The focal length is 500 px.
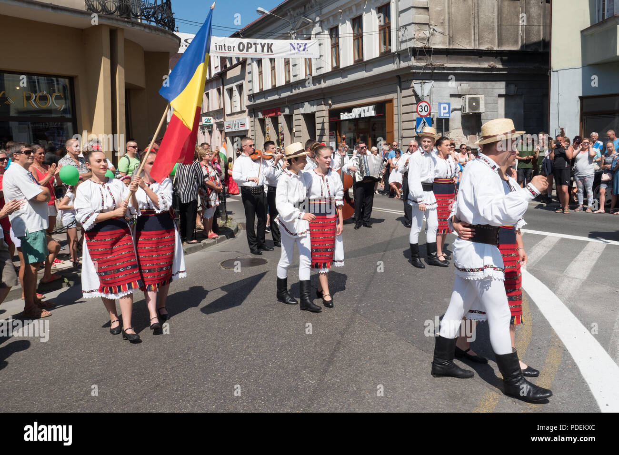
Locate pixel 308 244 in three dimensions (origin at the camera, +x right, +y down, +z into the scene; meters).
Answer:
(-0.01, 0.20, 5.93)

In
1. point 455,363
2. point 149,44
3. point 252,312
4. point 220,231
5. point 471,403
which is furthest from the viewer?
point 149,44

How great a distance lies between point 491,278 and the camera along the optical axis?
11.8 feet

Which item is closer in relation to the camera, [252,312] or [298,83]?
[252,312]

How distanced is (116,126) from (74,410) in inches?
430

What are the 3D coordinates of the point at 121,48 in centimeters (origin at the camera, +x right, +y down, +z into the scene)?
(-481, -457, 1273)

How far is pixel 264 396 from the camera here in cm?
372

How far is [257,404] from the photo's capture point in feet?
11.8

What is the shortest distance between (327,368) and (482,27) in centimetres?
2311

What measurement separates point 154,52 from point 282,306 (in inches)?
503

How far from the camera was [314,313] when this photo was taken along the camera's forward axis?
5727 millimetres

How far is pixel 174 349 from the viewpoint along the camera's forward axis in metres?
4.76

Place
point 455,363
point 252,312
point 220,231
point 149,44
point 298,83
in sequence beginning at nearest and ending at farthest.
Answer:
point 455,363 → point 252,312 → point 220,231 → point 149,44 → point 298,83

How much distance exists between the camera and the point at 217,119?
4731 cm

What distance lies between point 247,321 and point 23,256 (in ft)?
9.44

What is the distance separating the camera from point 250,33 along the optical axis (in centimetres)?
3747

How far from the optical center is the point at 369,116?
84.2ft

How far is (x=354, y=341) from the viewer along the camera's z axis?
4.78 meters

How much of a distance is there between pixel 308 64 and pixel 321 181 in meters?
26.2

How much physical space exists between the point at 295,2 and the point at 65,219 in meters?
28.7

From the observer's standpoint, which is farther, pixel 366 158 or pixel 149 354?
pixel 366 158

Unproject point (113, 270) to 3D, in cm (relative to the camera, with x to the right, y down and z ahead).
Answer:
(-198, 43, 503)

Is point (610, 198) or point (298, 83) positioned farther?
point (298, 83)
